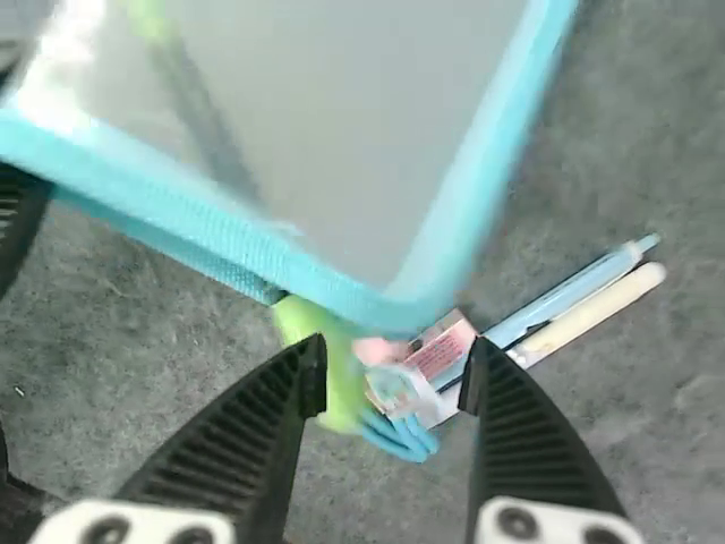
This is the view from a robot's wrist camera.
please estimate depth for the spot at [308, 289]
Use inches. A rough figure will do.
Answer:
5 inches
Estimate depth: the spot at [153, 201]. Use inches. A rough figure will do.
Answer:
5 inches
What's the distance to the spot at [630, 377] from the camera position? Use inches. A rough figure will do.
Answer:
10 inches
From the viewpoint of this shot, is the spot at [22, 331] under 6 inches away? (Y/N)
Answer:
N
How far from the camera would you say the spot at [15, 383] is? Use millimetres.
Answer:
252 millimetres
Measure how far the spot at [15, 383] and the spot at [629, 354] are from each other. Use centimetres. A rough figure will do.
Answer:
30 centimetres
